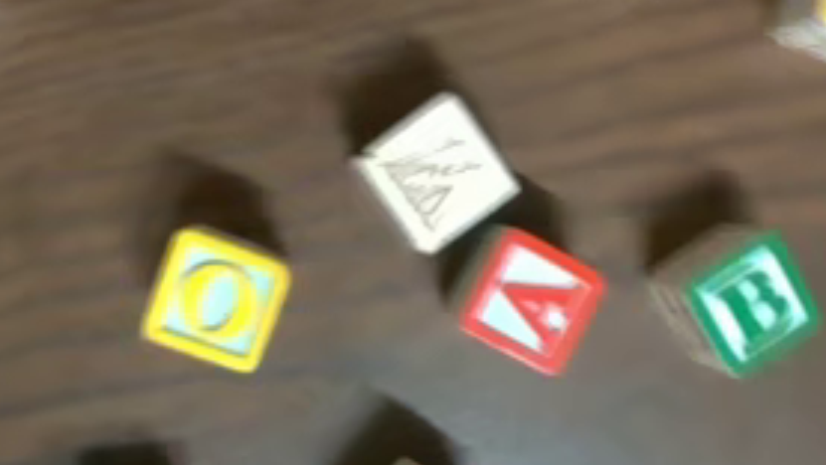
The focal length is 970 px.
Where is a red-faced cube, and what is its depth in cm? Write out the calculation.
Pixel: (535, 290)
Edges: (472, 271), (586, 329)
Apparent span = √((586 - 472)² + (329 - 271)²) = 128 px
Actual span ≈ 3.4 cm
Depth = focal length × actual span / apparent span = 970 × 3.4 / 128 = 25.8 cm
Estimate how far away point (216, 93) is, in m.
0.267
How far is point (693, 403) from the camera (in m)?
0.294
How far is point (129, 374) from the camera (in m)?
0.274
